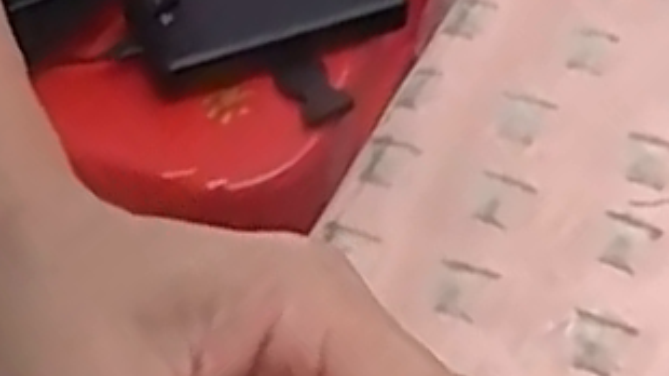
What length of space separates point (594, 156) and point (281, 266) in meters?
0.185

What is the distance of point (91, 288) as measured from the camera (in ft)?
0.879

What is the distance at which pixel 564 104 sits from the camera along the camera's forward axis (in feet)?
1.427

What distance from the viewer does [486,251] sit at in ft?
1.319

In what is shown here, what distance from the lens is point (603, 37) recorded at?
1.479 ft

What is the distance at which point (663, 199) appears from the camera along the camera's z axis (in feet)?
1.347

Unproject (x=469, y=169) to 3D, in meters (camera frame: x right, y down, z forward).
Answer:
(0.043, -0.006, 0.420)

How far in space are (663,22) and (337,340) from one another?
24.6 centimetres

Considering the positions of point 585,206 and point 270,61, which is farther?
point 270,61

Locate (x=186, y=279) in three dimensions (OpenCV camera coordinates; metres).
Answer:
(-0.030, 0.019, 0.270)

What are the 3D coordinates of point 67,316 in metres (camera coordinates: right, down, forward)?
(-0.053, 0.026, 0.265)

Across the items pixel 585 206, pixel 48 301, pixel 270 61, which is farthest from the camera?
pixel 270 61

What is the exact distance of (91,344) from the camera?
10.18 inches

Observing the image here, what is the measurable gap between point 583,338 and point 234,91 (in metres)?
0.411

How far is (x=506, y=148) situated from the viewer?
424 mm

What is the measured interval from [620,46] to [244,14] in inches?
14.10

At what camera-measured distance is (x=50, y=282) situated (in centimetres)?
27.0

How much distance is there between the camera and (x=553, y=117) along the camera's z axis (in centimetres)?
43.0

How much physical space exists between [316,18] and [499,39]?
325 mm

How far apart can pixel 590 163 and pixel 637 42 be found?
5.6 cm

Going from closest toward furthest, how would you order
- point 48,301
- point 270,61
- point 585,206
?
point 48,301, point 585,206, point 270,61
